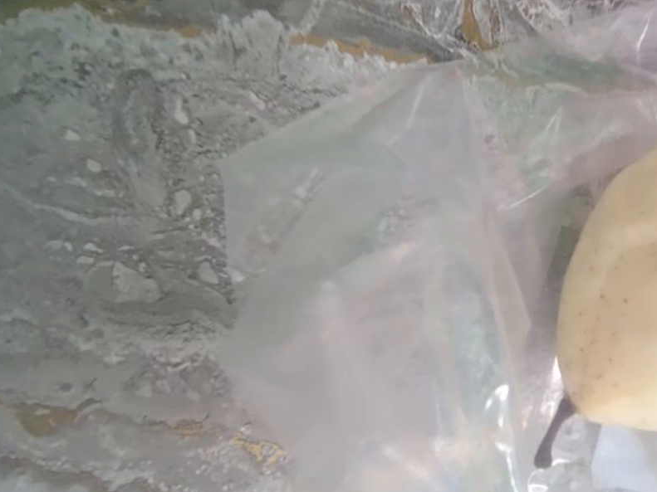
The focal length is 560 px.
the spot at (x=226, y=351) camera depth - 6.1 in
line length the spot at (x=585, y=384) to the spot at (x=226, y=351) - 3.6 in
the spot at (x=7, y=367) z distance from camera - 5.9 in
